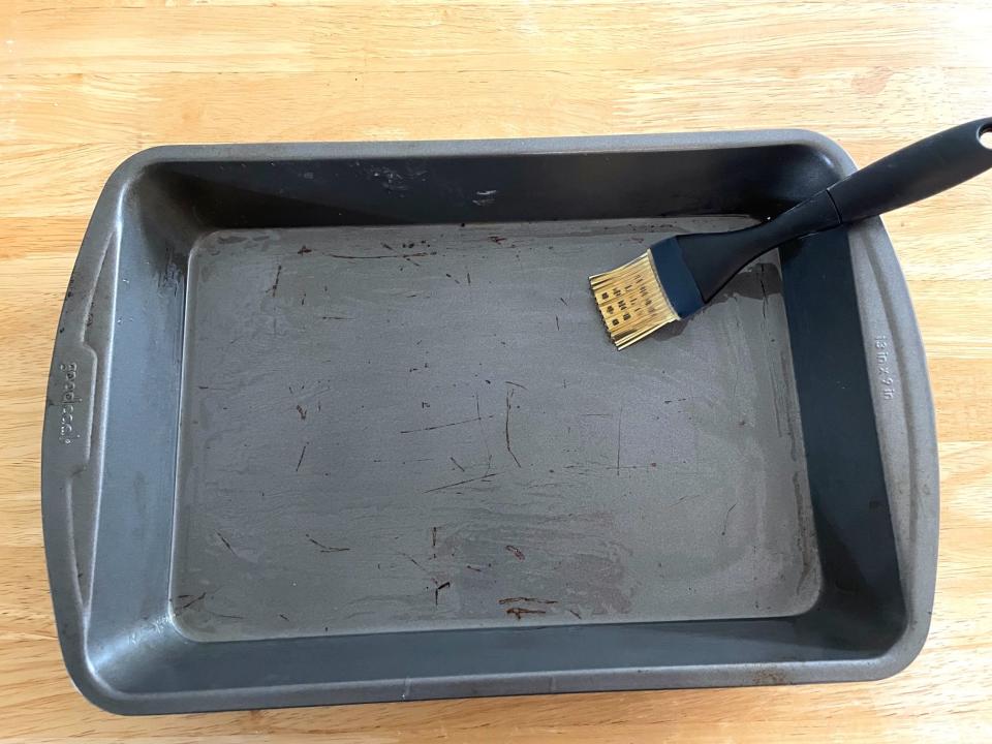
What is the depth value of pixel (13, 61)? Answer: 40.5 centimeters
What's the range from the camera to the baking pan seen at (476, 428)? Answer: 38.4 centimeters
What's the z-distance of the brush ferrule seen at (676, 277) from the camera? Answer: 37.6 centimeters
